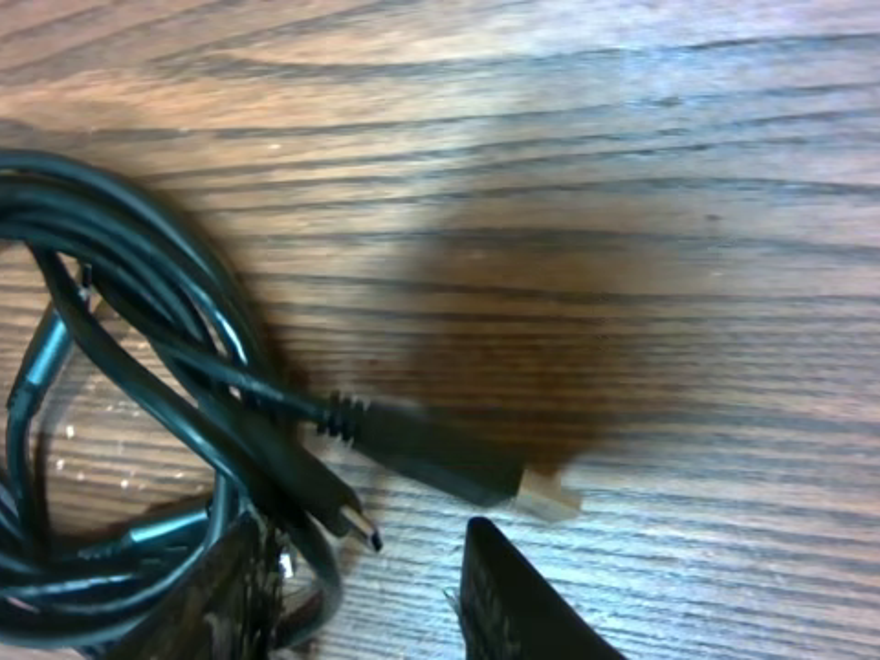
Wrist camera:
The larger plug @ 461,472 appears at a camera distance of 11.5 cm.
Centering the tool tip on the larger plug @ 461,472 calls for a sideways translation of 1.6 cm right.
